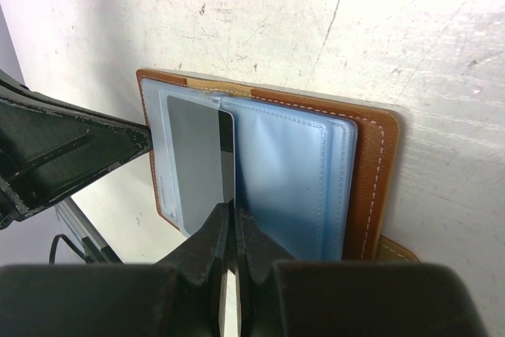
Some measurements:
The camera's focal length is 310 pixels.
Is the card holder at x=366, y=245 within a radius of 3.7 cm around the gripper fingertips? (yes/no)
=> no
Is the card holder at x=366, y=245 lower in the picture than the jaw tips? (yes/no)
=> yes
